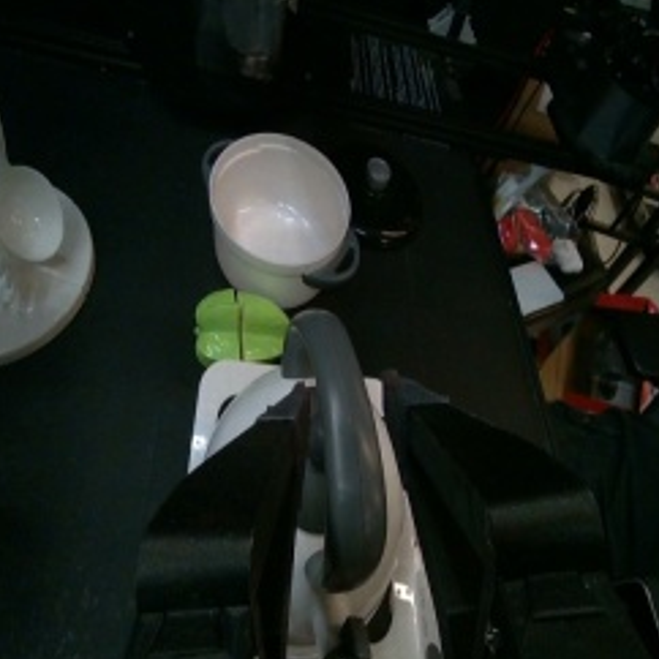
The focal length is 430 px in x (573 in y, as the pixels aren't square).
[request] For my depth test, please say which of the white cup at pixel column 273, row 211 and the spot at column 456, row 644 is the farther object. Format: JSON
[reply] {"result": "white cup at pixel column 273, row 211"}
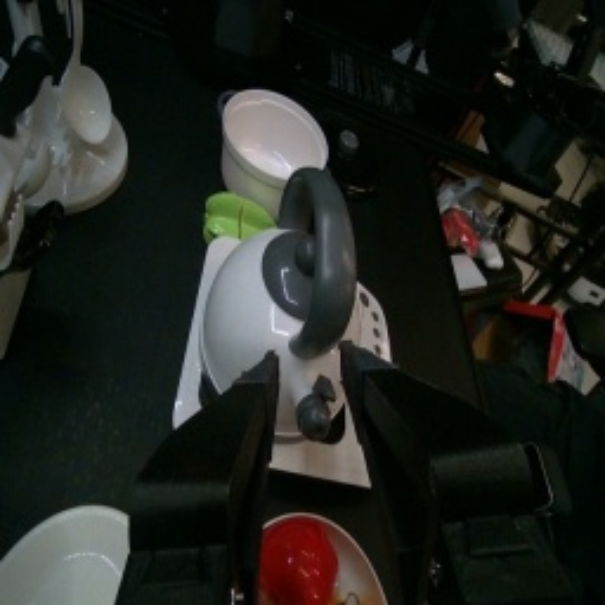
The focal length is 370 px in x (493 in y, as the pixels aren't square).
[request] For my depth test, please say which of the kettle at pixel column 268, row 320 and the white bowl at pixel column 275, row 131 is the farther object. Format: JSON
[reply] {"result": "white bowl"}
